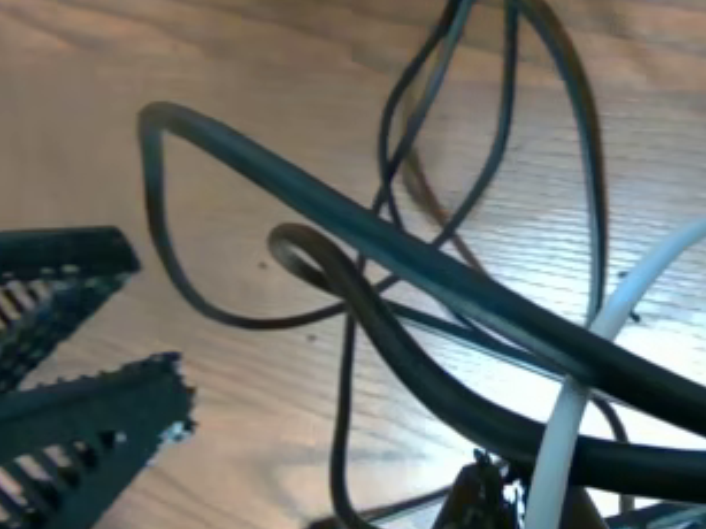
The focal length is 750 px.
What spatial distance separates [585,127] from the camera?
0.283 m

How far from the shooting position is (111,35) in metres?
0.403

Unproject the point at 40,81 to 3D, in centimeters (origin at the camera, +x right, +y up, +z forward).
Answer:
(-16.6, 9.9, 43.8)

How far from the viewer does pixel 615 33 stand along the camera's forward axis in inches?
10.58

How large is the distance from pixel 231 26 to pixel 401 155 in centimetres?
10.4

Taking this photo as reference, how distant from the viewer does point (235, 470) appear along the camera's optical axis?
0.439m

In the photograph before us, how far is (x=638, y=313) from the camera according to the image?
0.291 m

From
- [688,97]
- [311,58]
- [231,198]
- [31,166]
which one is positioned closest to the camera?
[688,97]

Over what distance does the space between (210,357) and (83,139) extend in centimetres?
13.6

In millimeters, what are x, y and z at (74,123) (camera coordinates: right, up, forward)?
(-146, 76, 433)

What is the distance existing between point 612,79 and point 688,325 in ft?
0.336

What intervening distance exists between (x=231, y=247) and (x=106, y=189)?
0.277ft

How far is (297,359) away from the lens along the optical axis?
0.393 m

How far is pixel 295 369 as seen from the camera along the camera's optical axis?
396 millimetres

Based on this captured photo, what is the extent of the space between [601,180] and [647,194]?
0.019 metres

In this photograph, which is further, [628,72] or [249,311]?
[249,311]

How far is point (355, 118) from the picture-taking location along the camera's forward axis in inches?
13.36

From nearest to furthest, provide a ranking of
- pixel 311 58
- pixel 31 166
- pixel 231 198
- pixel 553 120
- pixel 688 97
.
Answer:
pixel 688 97, pixel 553 120, pixel 311 58, pixel 231 198, pixel 31 166

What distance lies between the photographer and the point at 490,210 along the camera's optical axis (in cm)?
31.5

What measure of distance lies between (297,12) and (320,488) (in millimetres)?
241

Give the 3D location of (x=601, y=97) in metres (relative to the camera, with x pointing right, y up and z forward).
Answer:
(0.096, 0.065, 0.278)

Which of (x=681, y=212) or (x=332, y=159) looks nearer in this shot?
(x=681, y=212)
